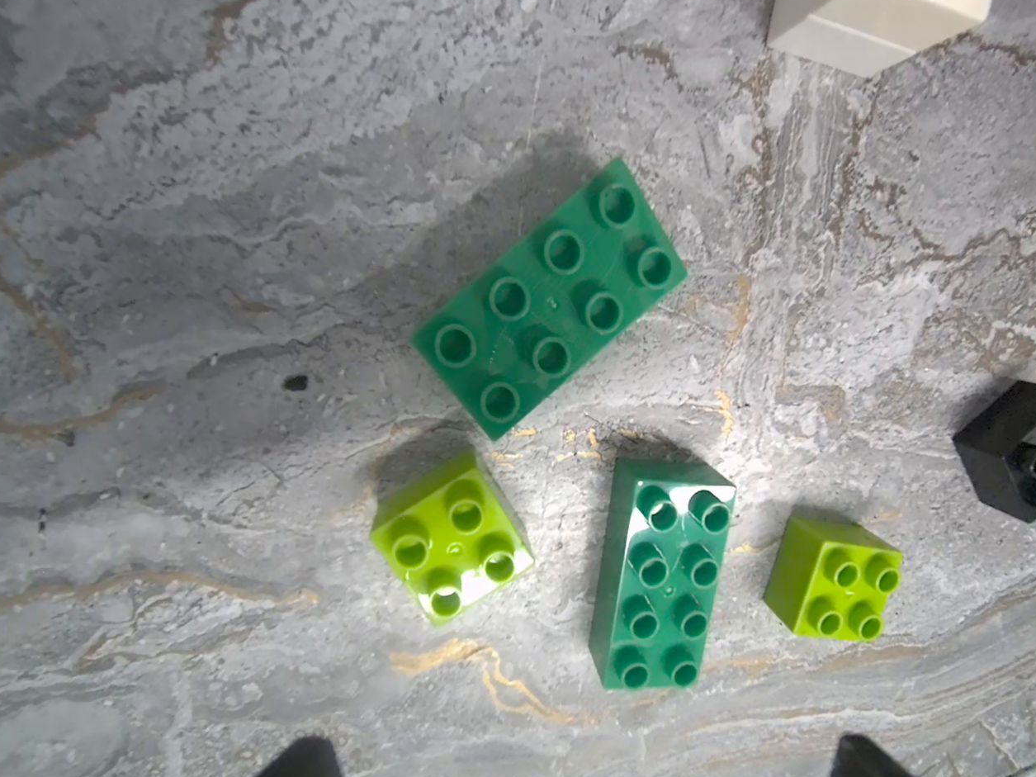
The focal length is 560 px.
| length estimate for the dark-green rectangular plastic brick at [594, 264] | 6 cm |
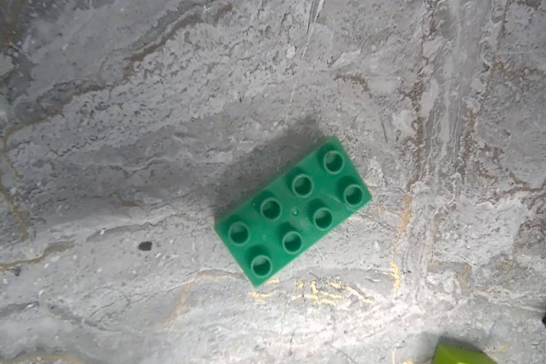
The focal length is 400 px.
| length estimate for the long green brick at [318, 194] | 6 cm |
